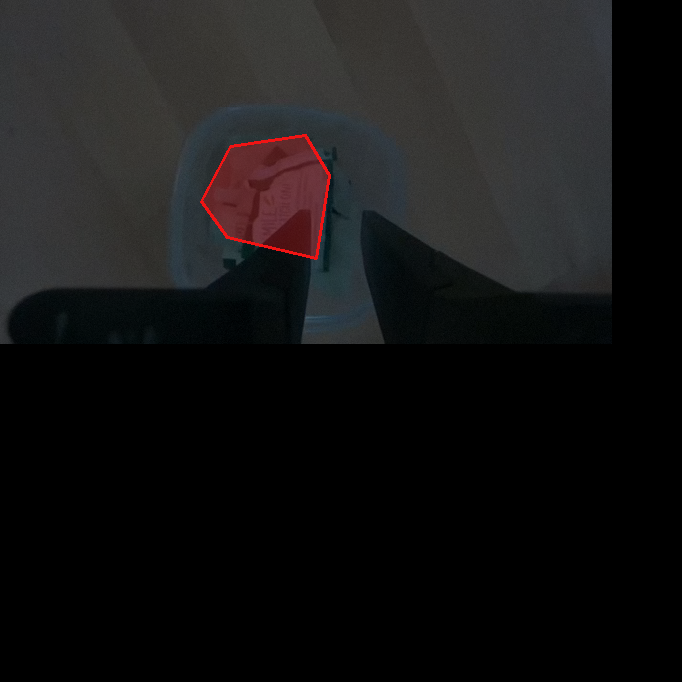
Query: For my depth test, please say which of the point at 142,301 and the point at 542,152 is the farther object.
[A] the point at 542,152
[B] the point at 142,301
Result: A
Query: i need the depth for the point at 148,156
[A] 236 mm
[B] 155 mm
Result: B
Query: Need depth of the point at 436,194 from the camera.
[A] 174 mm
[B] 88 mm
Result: A
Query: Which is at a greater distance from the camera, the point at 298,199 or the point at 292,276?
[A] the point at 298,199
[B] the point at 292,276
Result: A
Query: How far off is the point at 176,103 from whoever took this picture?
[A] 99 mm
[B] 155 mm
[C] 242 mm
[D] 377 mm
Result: B
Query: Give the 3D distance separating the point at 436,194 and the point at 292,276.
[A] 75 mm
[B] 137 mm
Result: B
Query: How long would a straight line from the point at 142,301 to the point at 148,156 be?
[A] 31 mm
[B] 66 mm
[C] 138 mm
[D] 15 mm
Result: C
